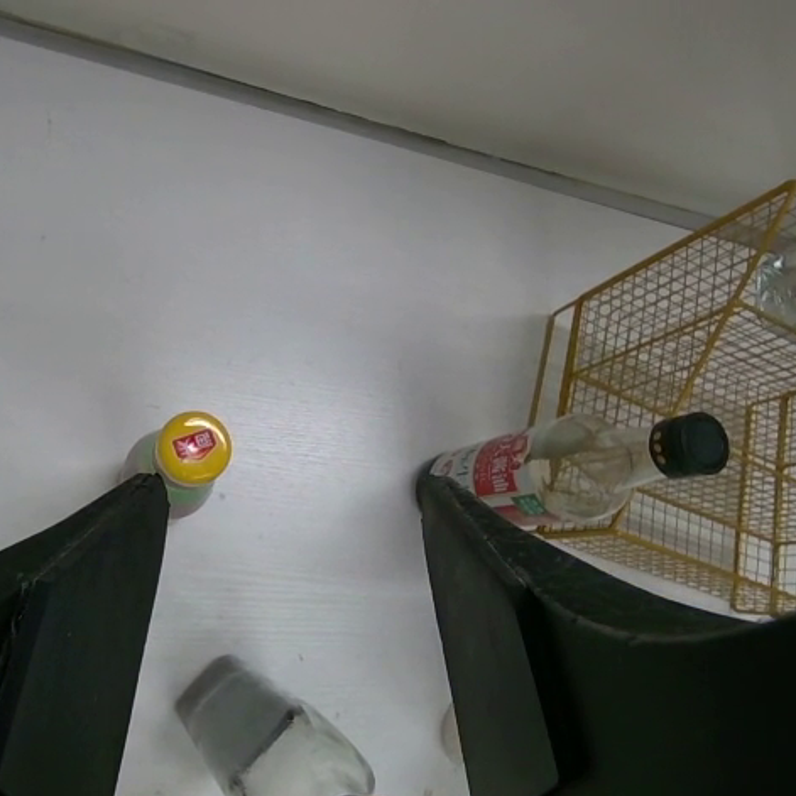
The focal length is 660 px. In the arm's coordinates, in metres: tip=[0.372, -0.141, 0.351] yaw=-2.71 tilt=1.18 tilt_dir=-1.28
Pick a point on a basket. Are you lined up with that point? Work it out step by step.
Basket: pixel (670, 338)
Going straight down, the gripper lands at: (151, 560)
Gap right in the image ≈ 0.342 m
Gap up in the image ≈ 0.153 m
Image right, in the arm's axes = (cos(yaw), sin(yaw)) = (cos(-2.71), sin(-2.71)) = (-0.908, -0.418)
Image up, in the arm's axes = (-sin(yaw), cos(yaw)) = (0.418, -0.908)
Move = gap right · image right + gap up · image up = 0.342 · (-0.908, -0.418) + 0.153 · (0.418, -0.908) = (-0.247, -0.282) m
New position = tip + move = (0.372, -0.141) + (-0.247, -0.282) = (0.125, -0.423) m
Distance to move = √((-0.247)² + (-0.282)²) = 0.375 m
Lined up (within 0.02 m)? 0.375 ≥ 0.02, so no
